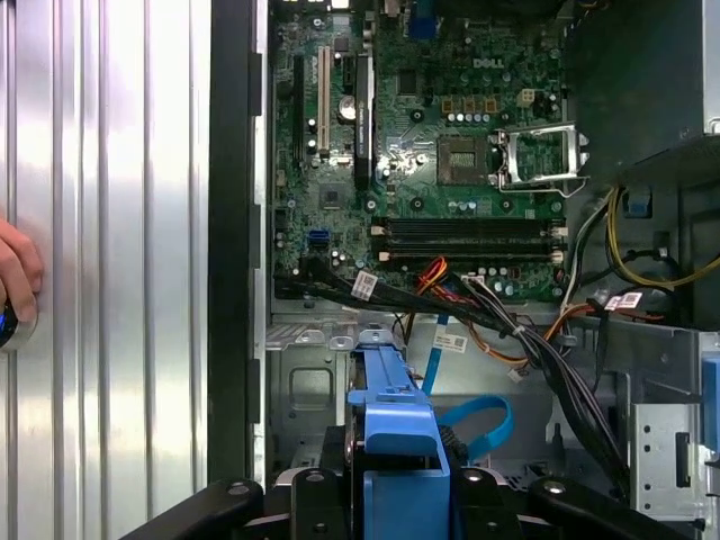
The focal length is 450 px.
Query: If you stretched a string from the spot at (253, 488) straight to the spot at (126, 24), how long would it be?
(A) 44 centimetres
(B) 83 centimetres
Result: (A) 44 centimetres
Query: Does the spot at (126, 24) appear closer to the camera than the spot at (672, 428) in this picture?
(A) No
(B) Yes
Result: (A) No
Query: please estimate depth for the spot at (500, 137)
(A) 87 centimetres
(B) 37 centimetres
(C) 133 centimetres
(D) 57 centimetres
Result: (B) 37 centimetres
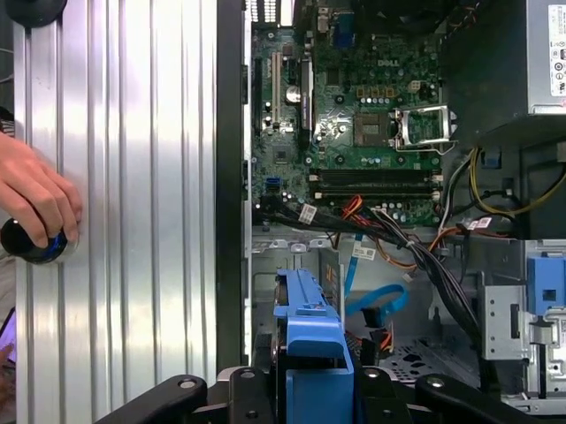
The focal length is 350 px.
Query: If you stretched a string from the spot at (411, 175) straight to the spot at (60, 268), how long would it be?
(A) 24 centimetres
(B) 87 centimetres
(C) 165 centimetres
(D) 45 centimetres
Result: (D) 45 centimetres
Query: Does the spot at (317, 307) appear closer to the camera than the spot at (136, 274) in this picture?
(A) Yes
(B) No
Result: (A) Yes
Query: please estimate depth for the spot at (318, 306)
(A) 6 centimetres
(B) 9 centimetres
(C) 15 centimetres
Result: (C) 15 centimetres
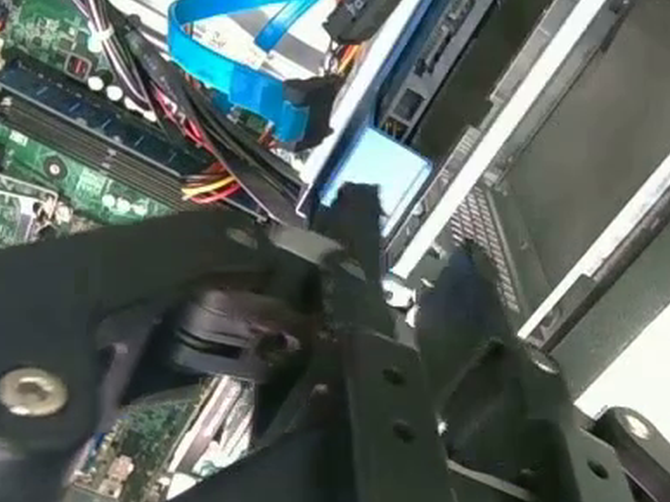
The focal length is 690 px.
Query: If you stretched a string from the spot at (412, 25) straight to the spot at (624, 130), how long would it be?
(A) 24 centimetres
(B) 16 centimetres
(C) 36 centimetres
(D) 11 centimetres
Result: (D) 11 centimetres
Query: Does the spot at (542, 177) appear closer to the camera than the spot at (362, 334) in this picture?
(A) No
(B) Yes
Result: (A) No
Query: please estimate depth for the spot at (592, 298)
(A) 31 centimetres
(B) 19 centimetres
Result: (B) 19 centimetres
